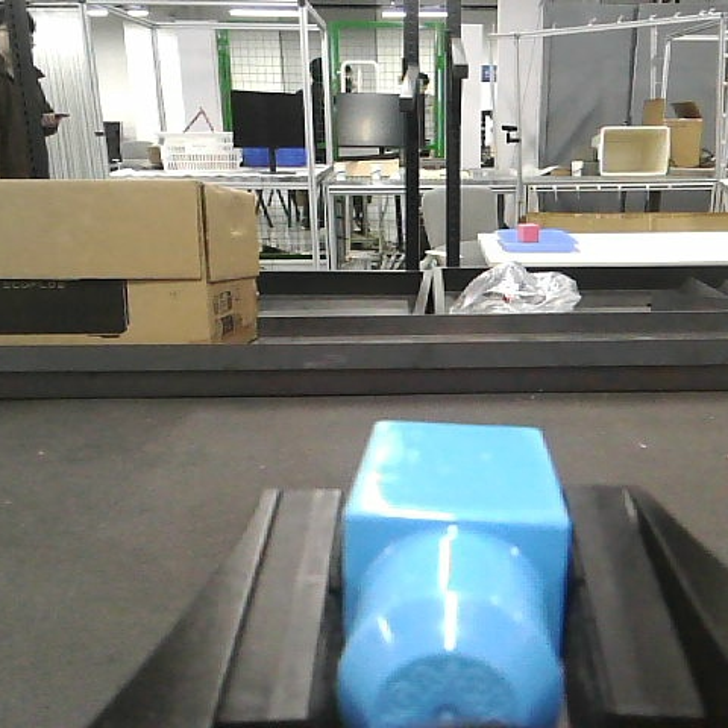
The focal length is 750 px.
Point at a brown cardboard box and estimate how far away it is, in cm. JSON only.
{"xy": [100, 261], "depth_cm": 97.2}
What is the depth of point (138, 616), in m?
0.58
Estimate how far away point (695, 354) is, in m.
0.99
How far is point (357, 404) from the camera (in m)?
0.97
